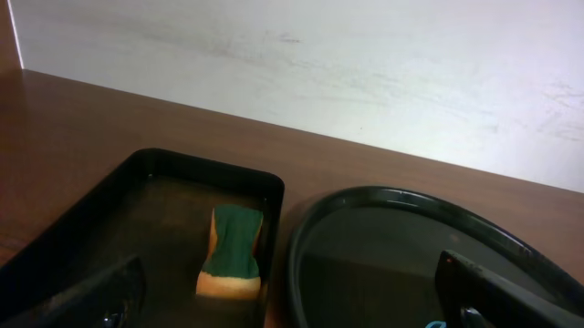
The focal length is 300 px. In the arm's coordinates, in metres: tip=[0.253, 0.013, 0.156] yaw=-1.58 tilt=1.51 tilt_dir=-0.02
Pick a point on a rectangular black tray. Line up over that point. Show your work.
Rectangular black tray: at (205, 164)
Where the gripper would land: below the picture
Offset right in the picture ≈ -0.084 m
Offset up in the picture ≈ 0.258 m
Picture right, in the arm's axes = (cos(yaw), sin(yaw)) = (cos(-1.58), sin(-1.58)) = (-0.009, -1.000)
Picture up, in the arm's axes = (-sin(yaw), cos(yaw)) = (1.000, -0.009)
Move = offset right × picture right + offset up × picture up = -0.084 × (-0.009, -1.000) + 0.258 × (1.000, -0.009) = (0.259, 0.082) m
New position = tip + move = (0.253, 0.013) + (0.259, 0.082) = (0.512, 0.095) m
Distance to move = √(0.259² + 0.082²) = 0.272 m
Lined up to begin with (within 0.02 m)? 0.272 ≥ 0.02, so no
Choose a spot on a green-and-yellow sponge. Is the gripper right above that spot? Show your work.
Green-and-yellow sponge: at (232, 251)
Where the gripper would land: below the picture
Offset right in the picture ≈ -0.027 m
Offset up in the picture ≈ 0.132 m
Picture right, in the arm's axes = (cos(yaw), sin(yaw)) = (cos(-1.58), sin(-1.58)) = (-0.009, -1.000)
Picture up, in the arm's axes = (-sin(yaw), cos(yaw)) = (1.000, -0.009)
Move = offset right × picture right + offset up × picture up = -0.027 × (-0.009, -1.000) + 0.132 × (1.000, -0.009) = (0.132, 0.026) m
New position = tip + move = (0.253, 0.013) + (0.132, 0.026) = (0.385, 0.039) m
Distance to move = √(0.132² + 0.026²) = 0.135 m
Lined up (within 0.02 m)? 0.135 ≥ 0.02, so no
